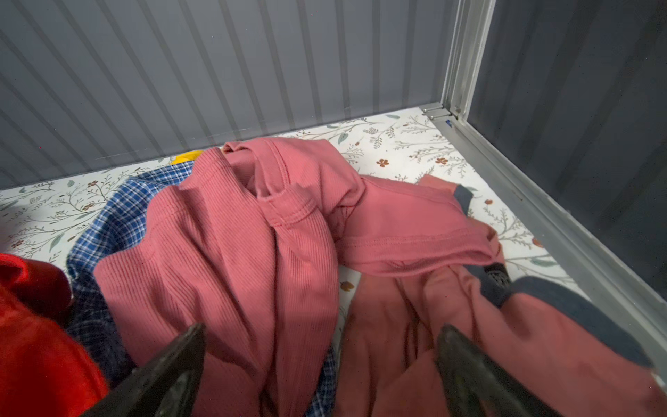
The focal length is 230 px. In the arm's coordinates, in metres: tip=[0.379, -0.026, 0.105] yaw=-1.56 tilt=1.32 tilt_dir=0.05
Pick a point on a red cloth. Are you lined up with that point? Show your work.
Red cloth: at (52, 381)
Where the gripper would land if lowered vertically: (337, 393)
Offset right in the picture ≈ -0.095 m
Offset up in the picture ≈ -0.013 m (measured in the arm's xy plane; from this camera angle, the point appears above the landing spot)
Picture right, in the arm's axes = (cos(yaw), sin(yaw)) = (cos(-1.56), sin(-1.56)) = (0.011, -1.000)
Picture up, in the arm's axes = (-sin(yaw), cos(yaw)) = (1.000, 0.011)
Move = offset right × picture right + offset up × picture up = -0.095 × (0.011, -1.000) + (-0.013) × (1.000, 0.011) = (-0.014, 0.095) m
New position = tip + move = (0.379, -0.026) + (-0.014, 0.095) = (0.365, 0.069) m
Length of the move = √((-0.014)² + 0.095²) = 0.096 m
Lined up (within 0.02 m)? 0.096 ≥ 0.02, so no
